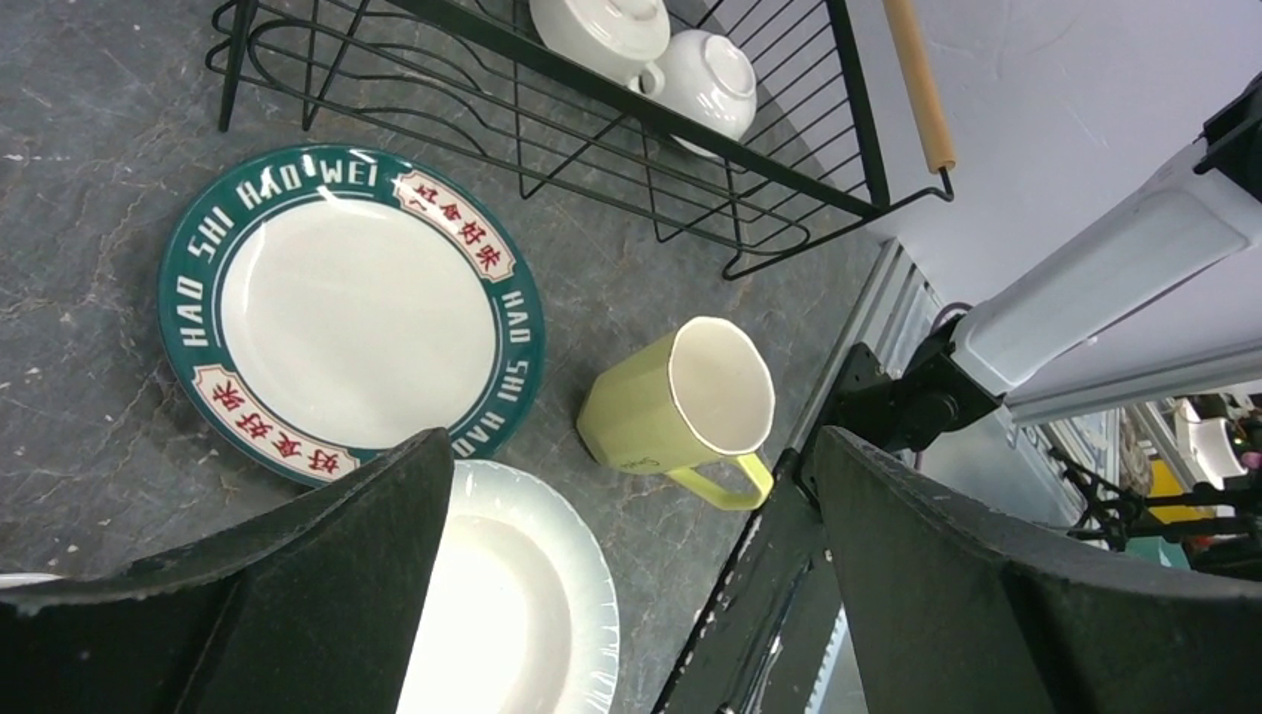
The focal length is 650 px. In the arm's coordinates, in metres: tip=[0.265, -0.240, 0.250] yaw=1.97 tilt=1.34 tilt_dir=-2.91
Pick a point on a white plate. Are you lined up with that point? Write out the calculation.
White plate: at (514, 650)
Going straight down, the gripper lands at: (369, 548)
Error right in the picture ≈ 0.083 m
Error up in the picture ≈ -0.050 m
Picture right, in the arm's axes = (cos(yaw), sin(yaw)) = (cos(1.97), sin(1.97)) = (-0.389, 0.921)
Picture up, in the arm's axes = (-sin(yaw), cos(yaw)) = (-0.921, -0.389)
Move = error right × picture right + error up × picture up = 0.083 × (-0.389, 0.921) + (-0.050) × (-0.921, -0.389) = (0.014, 0.096) m
Target = tip + move = (0.265, -0.240) + (0.014, 0.096) = (0.279, -0.144) m
Distance to move = √(0.014² + 0.096²) = 0.097 m
Lined up (within 0.02 m)? 0.097 ≥ 0.02, so no
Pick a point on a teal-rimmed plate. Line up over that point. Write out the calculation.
Teal-rimmed plate: at (353, 311)
Going straight down, the gripper lands at: (369, 548)
Error right in the picture ≈ -0.030 m
Error up in the picture ≈ 0.124 m
Picture right, in the arm's axes = (cos(yaw), sin(yaw)) = (cos(1.97), sin(1.97)) = (-0.389, 0.921)
Picture up, in the arm's axes = (-sin(yaw), cos(yaw)) = (-0.921, -0.389)
Move = error right × picture right + error up × picture up = -0.030 × (-0.389, 0.921) + 0.124 × (-0.921, -0.389) = (-0.103, -0.076) m
Target = tip + move = (0.265, -0.240) + (-0.103, -0.076) = (0.162, -0.316) m
Distance to move = √((-0.103)² + (-0.076)²) = 0.128 m
Lined up to begin with (within 0.02 m)? 0.128 ≥ 0.02, so no
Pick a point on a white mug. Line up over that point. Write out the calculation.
White mug: at (703, 81)
Going straight down, the gripper lands at: (369, 548)
Error right in the picture ≈ 0.187 m
Error up in the picture ≈ 0.371 m
Picture right, in the arm's axes = (cos(yaw), sin(yaw)) = (cos(1.97), sin(1.97)) = (-0.389, 0.921)
Picture up, in the arm's axes = (-sin(yaw), cos(yaw)) = (-0.921, -0.389)
Move = error right × picture right + error up × picture up = 0.187 × (-0.389, 0.921) + 0.371 × (-0.921, -0.389) = (-0.414, 0.028) m
Target = tip + move = (0.265, -0.240) + (-0.414, 0.028) = (-0.149, -0.212) m
Distance to move = √((-0.414)² + 0.028²) = 0.415 m
Lined up to begin with (within 0.02 m)? 0.415 ≥ 0.02, so no
